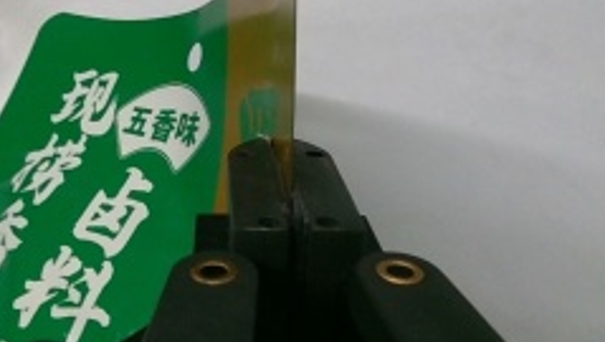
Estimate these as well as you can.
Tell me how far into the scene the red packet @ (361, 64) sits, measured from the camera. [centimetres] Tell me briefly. I can't see the red packet here.
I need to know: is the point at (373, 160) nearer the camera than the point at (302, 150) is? Nope.
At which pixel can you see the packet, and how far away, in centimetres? (72, 229), 18.3 cm
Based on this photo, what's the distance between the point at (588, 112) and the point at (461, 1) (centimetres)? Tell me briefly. Roughly 6.6 cm.
